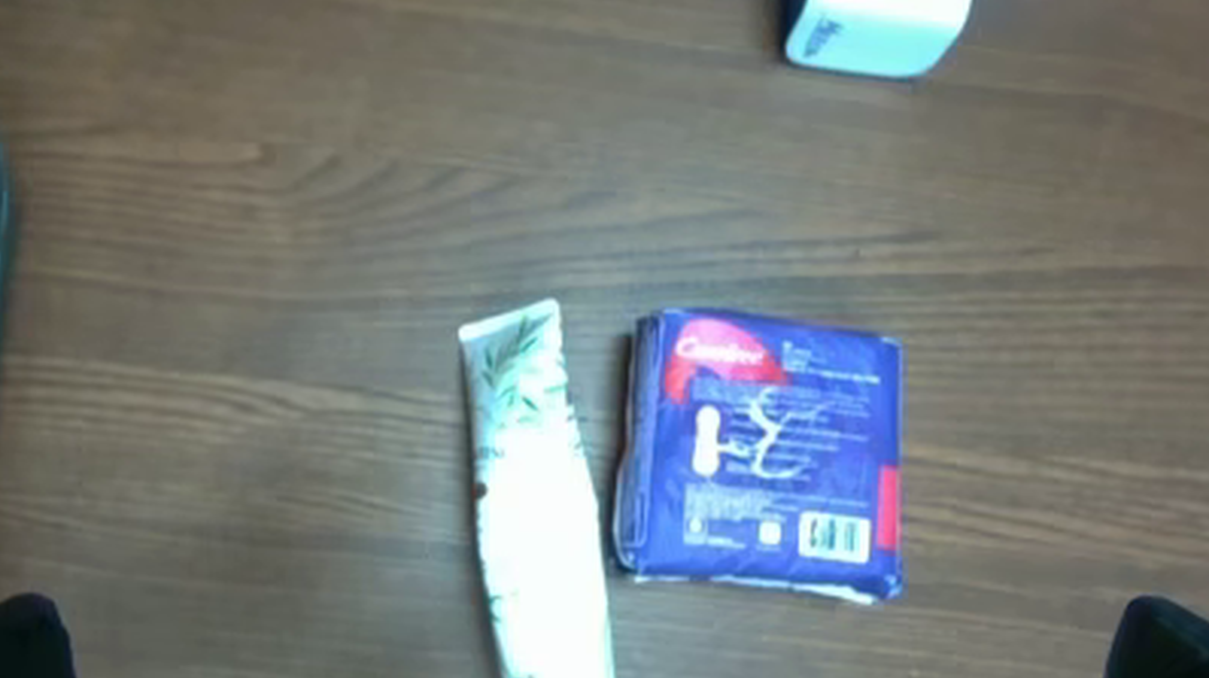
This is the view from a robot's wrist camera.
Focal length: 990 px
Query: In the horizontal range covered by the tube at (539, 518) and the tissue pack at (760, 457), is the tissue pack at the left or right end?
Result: right
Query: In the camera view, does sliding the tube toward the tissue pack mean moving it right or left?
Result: right
